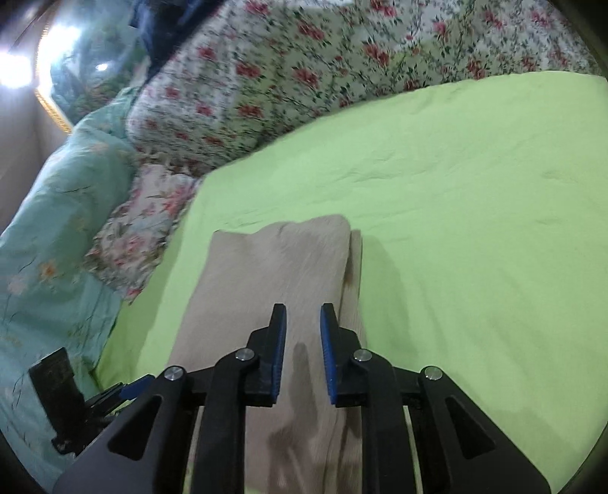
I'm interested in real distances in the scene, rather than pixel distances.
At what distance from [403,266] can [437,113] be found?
0.263 meters

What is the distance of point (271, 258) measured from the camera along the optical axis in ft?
0.785

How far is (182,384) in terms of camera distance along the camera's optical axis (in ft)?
0.203

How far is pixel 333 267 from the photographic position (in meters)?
0.194

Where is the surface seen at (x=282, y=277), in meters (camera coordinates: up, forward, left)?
(-0.025, 0.214, 0.017)

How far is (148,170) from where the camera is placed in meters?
0.578

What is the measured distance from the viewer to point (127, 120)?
539mm

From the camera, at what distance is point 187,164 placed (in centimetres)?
61.2

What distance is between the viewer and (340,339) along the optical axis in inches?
3.67

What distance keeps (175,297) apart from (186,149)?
1.387 ft

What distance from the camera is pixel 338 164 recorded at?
33.5 cm

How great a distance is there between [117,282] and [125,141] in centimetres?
46.1

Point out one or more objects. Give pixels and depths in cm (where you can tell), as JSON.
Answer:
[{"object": "teal duvet", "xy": [49, 228]}, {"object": "garment", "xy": [274, 273], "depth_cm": 22.3}]

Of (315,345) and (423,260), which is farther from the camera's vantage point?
(423,260)

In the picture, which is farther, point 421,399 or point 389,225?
point 389,225

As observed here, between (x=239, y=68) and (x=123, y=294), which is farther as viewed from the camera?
(x=123, y=294)

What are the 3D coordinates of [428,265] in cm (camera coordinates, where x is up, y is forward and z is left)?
(-1.3, 19.3, -11.7)

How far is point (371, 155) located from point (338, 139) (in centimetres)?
8.5
